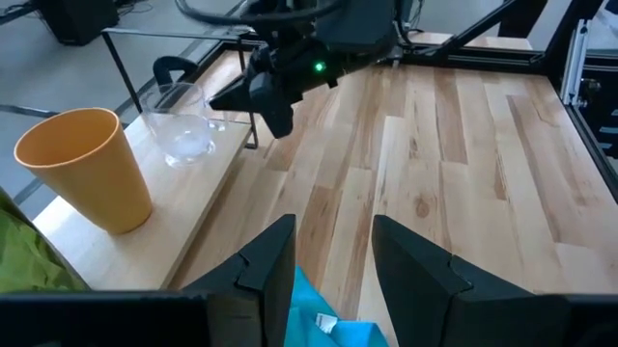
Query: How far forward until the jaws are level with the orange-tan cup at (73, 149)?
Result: 21.1 centimetres.
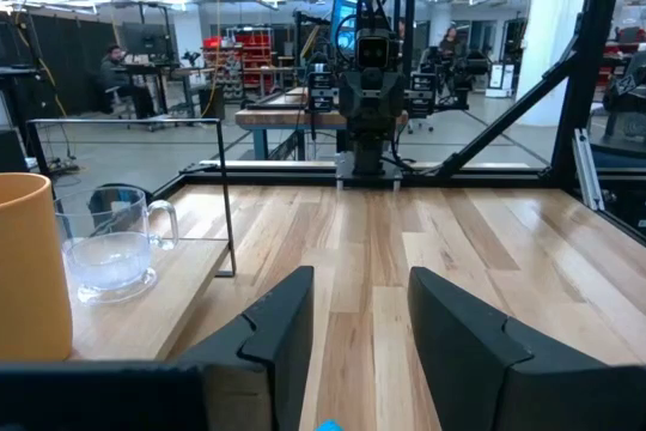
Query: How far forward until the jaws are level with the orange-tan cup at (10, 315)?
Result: 9.0 centimetres.
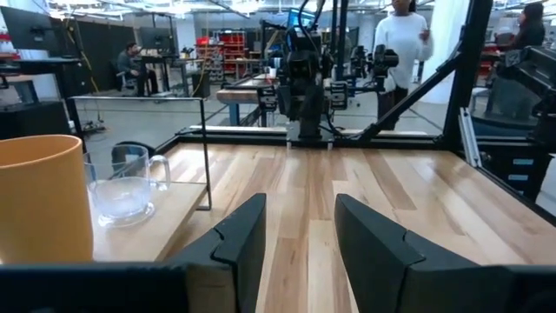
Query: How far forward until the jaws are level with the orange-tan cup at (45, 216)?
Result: 9.4 centimetres.
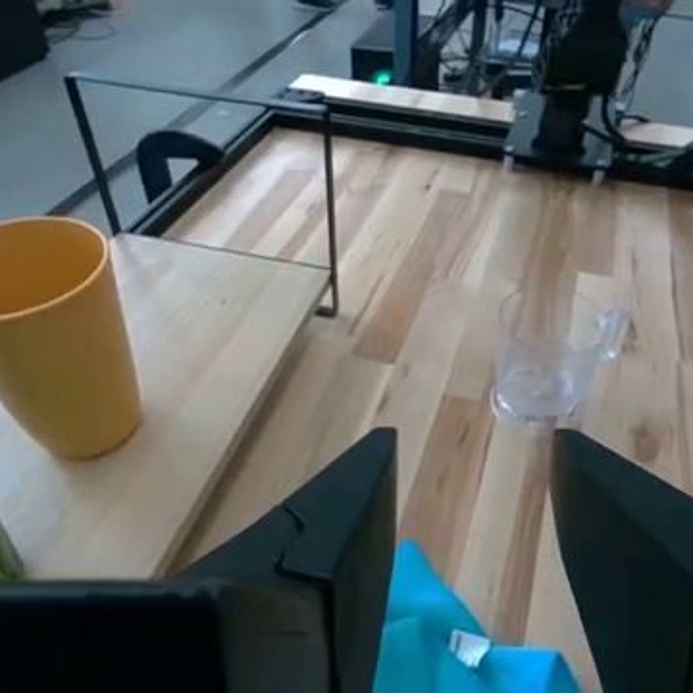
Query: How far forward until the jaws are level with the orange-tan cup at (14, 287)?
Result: 23.0 centimetres.
